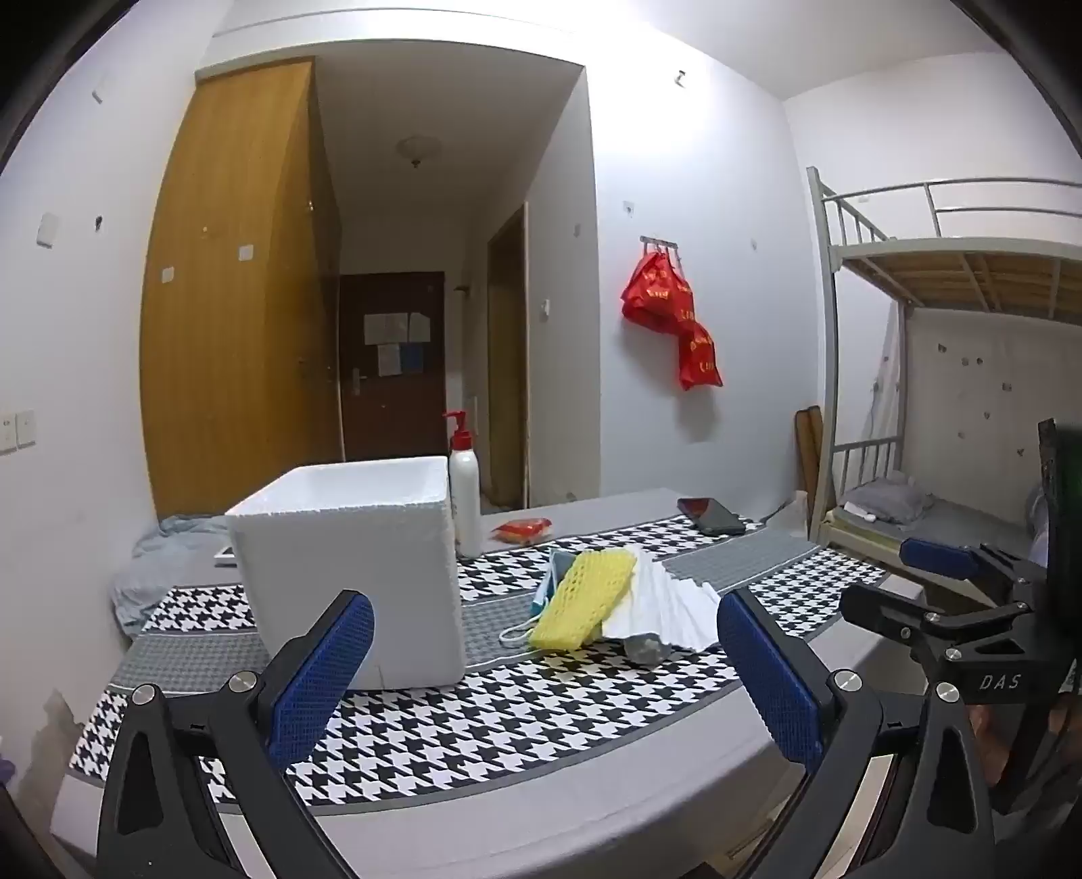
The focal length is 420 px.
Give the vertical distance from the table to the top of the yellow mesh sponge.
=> ~0.072 metres.
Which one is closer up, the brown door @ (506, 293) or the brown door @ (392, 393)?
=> The brown door @ (506, 293).
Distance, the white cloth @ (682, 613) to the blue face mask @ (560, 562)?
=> ~0.152 metres.
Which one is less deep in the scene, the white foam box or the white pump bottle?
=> The white foam box.
